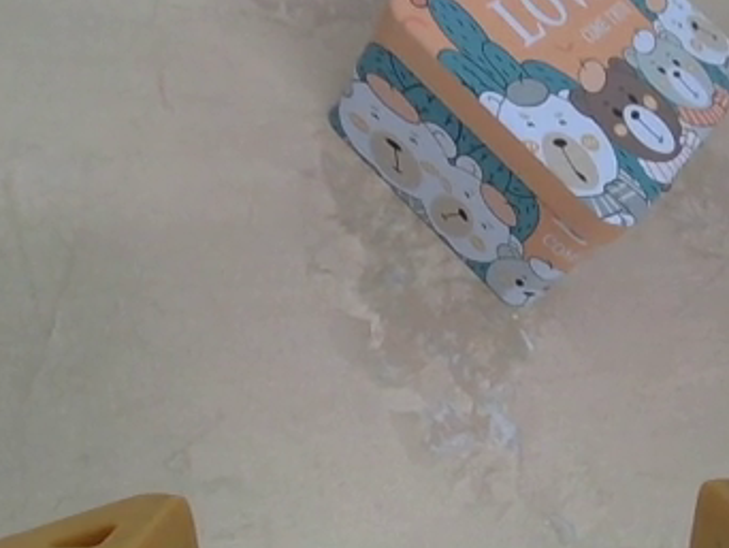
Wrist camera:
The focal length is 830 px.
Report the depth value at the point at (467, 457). About 0.316 meters from the camera.
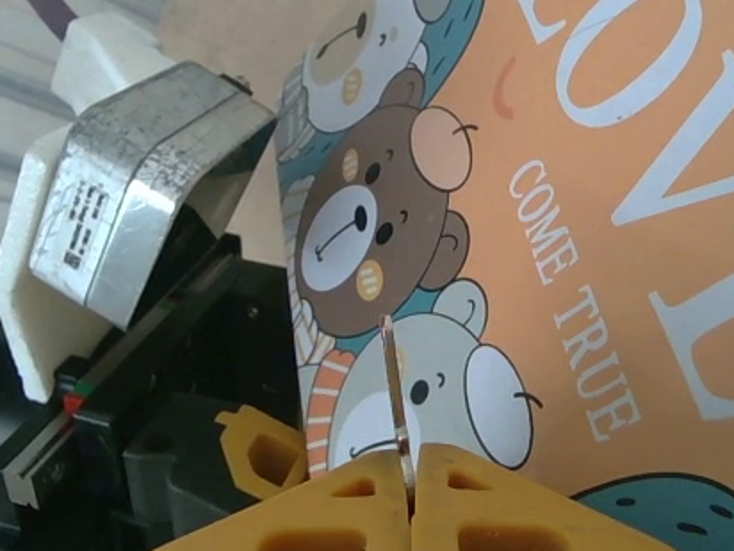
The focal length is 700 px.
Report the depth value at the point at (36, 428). About 0.151 meters from the camera.
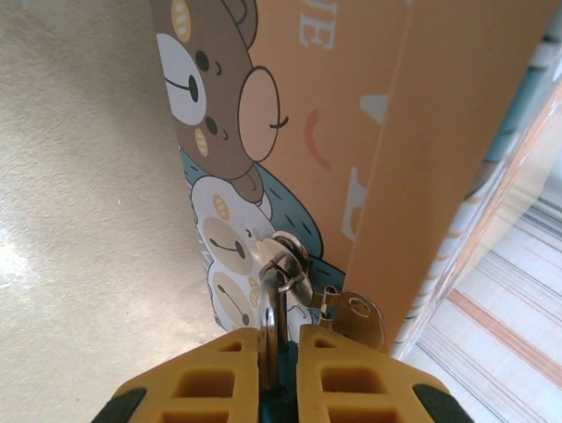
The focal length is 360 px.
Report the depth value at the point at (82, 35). About 0.091 meters from the camera.
